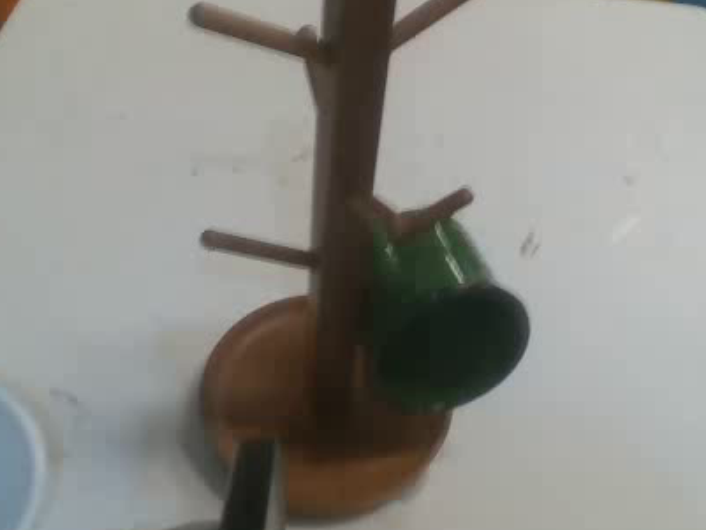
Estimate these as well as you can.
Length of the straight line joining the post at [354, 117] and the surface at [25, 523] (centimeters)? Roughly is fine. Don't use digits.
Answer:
Twenty-seven centimetres.
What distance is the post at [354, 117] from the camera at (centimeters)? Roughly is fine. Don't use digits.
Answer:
Forty-four centimetres.
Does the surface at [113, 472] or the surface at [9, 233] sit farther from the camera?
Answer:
The surface at [9, 233].
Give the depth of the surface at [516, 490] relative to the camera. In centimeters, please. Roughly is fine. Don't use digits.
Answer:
Sixty-one centimetres.
